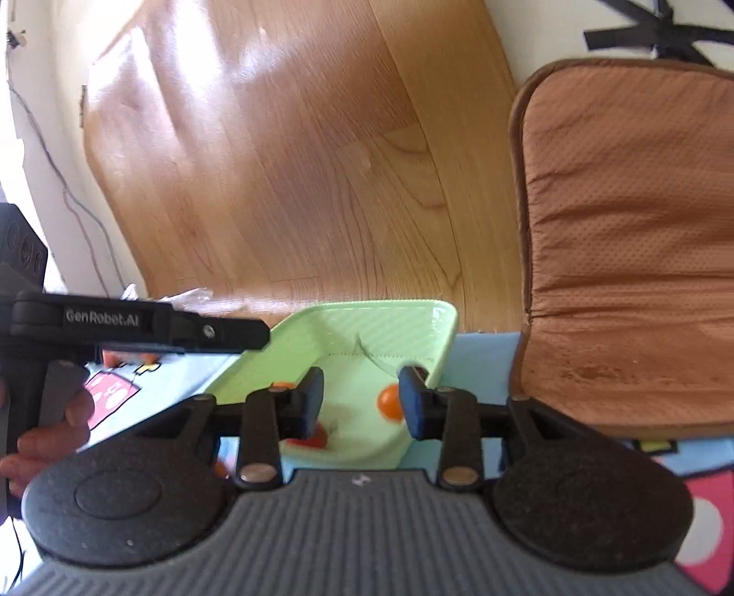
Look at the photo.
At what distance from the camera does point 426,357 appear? about 29.3 centimetres
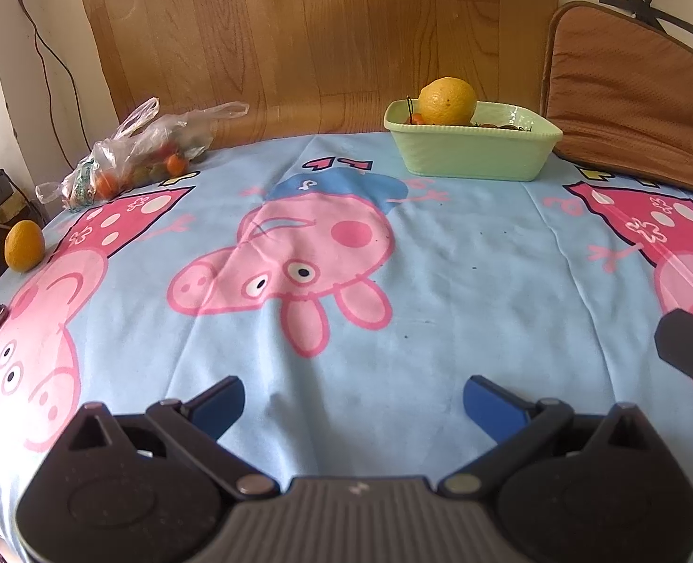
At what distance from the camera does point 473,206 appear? about 26.5 centimetres
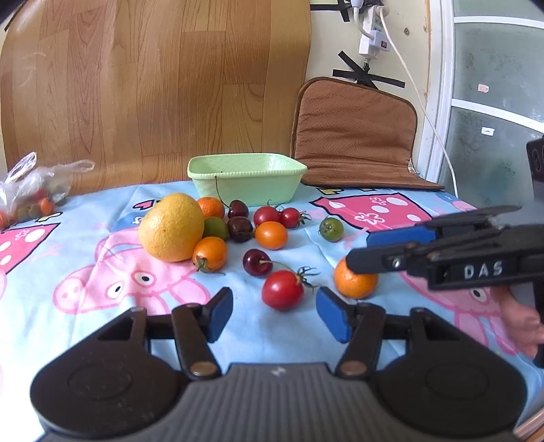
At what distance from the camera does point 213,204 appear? about 28.9 centimetres
